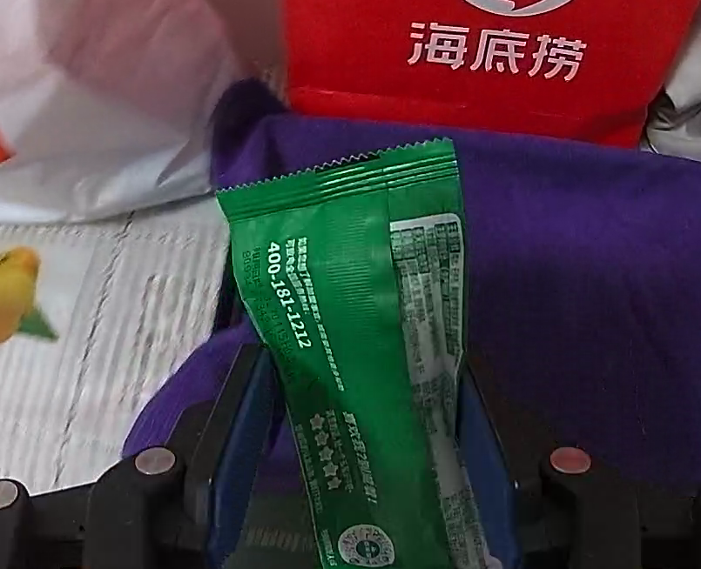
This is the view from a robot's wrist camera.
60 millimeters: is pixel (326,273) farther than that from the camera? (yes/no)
yes
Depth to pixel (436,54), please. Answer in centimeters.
25.9 centimeters
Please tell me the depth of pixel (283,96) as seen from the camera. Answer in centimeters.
30.0 centimeters
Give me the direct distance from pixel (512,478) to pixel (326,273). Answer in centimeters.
5.1 centimeters
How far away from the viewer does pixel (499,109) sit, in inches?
11.3 inches
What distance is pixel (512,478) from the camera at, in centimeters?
7.4 centimeters
